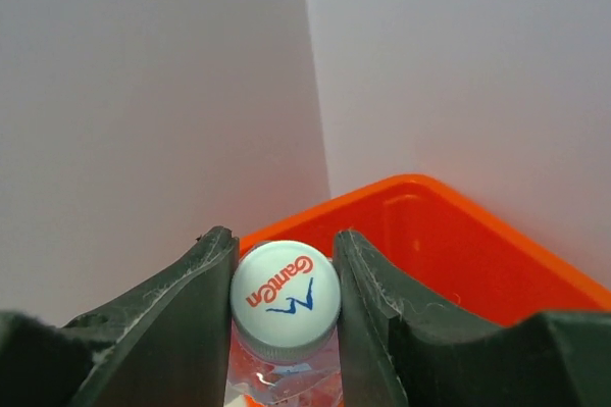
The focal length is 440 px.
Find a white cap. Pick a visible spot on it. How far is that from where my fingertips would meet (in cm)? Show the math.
Where the fingertips would meet: at (284, 236), depth ≈ 14.9 cm
White cap: at (286, 294), depth ≈ 12.0 cm
Ahead = object depth - fingertip depth = 12.0 - 14.9 = -2.9 cm
Right of the fingertips ≈ 0.1 cm
Down from the fingertips ≈ 1.2 cm
Straight-line distance = √(ahead² + right² + down²) = √((-2.9)² + 0.1² + 1.2²) = 3.1 cm
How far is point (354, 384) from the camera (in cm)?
10.4
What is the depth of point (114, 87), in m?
0.47
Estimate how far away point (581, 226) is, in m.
0.40
